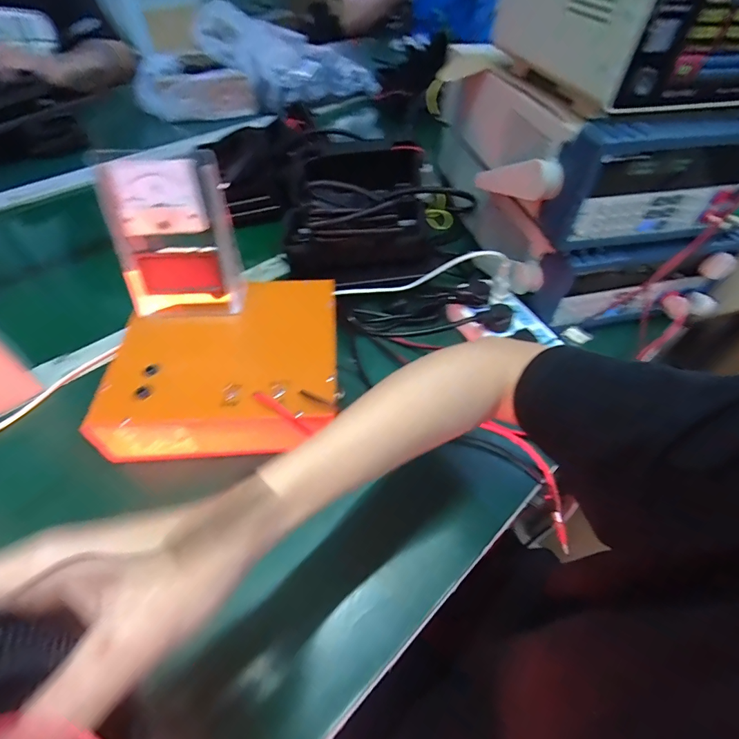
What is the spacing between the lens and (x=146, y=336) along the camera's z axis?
38.7cm

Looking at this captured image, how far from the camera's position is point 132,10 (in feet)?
5.924

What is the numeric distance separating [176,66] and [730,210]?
98.2 cm

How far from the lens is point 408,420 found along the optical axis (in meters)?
0.235

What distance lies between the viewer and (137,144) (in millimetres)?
901

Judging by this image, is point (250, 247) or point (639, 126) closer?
point (639, 126)

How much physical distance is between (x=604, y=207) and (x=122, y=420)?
45.6cm

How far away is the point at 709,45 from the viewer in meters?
0.288

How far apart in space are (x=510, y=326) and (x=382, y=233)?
0.173m

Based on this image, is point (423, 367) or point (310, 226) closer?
point (423, 367)

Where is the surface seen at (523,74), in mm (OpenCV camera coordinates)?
(158, -303, 411)

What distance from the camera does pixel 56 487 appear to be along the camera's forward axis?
42.1 cm

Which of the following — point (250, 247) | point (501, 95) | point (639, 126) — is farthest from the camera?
point (250, 247)

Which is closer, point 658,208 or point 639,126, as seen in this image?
point 639,126

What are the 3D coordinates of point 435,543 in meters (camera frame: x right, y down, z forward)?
(0.058, 0.153, 0.352)

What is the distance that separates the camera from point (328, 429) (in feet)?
0.734

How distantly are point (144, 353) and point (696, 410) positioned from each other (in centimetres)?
40.5

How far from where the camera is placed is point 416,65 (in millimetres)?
804

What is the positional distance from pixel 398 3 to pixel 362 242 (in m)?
1.456

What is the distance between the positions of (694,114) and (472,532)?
39.5 cm

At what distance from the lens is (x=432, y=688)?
0.444m

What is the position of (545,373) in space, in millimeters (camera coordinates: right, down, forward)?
(108, 3, 245)

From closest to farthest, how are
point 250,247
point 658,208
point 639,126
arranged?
point 639,126
point 658,208
point 250,247
